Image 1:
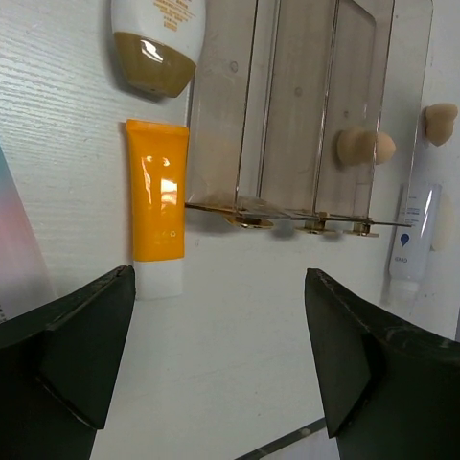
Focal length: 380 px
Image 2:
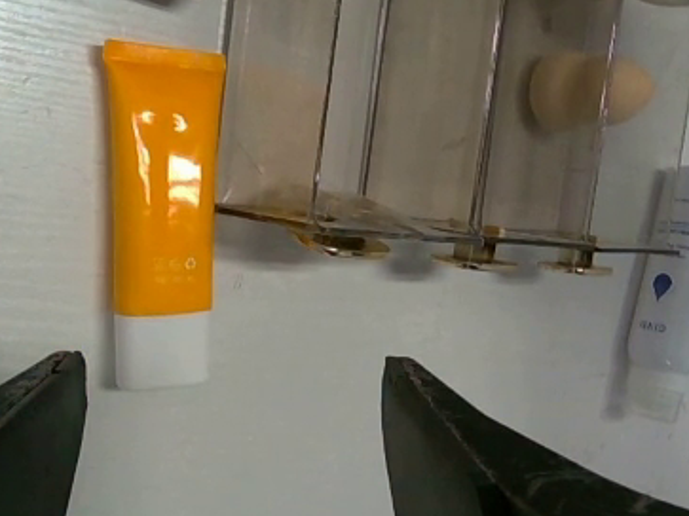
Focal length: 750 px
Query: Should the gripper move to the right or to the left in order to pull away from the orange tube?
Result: right
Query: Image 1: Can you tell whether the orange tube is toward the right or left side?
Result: left
